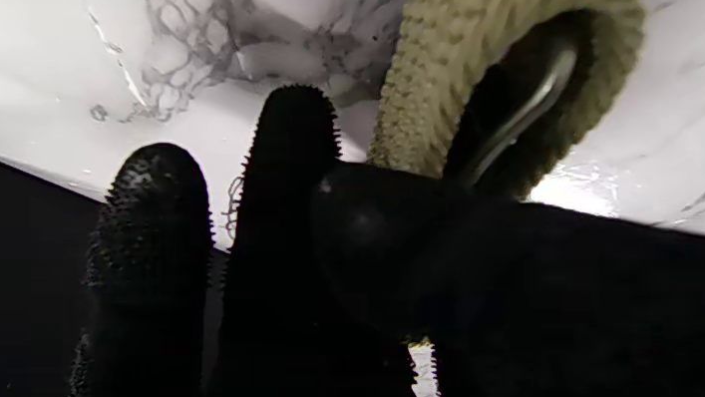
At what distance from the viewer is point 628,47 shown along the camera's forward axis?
3.64 inches

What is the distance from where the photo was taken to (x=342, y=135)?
16.4cm

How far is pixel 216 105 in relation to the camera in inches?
6.00

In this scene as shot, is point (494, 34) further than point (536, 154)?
No

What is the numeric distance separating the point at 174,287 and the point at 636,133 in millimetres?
136

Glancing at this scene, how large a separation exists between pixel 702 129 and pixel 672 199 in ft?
0.157

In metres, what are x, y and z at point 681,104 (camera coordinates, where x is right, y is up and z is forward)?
(0.091, 0.026, 0.147)

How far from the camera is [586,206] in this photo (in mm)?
203

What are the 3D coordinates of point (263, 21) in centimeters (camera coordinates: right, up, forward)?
(-2.0, 4.1, 12.4)

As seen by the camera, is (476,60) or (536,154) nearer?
(476,60)

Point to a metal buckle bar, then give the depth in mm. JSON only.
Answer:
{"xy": [532, 103], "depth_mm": 98}

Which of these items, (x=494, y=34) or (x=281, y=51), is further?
(x=281, y=51)

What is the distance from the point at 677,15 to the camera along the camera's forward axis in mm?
118

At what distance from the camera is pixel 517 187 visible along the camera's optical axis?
4.47 inches

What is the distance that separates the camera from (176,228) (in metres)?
0.097

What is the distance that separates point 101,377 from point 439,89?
0.075m

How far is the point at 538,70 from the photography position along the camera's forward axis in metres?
0.095

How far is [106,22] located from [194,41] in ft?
0.065
